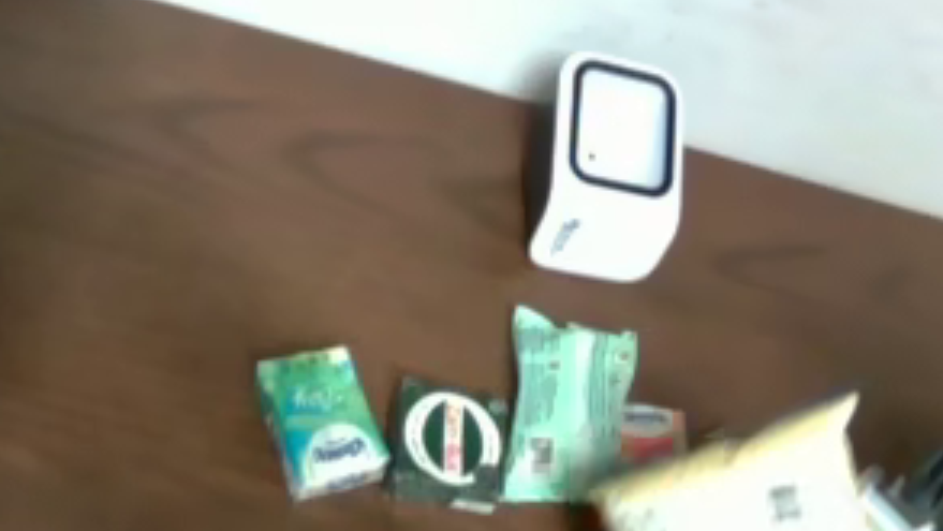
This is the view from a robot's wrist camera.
Query: if the fingers only open to 0.1 meters, is the teal packet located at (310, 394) narrow enough for them? Return JSON.
Result: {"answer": true}
Query: Without touching the camera, which way should the teal packet be moved sideways so that it's centred horizontally in the frame? Return JSON.
Result: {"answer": "right"}
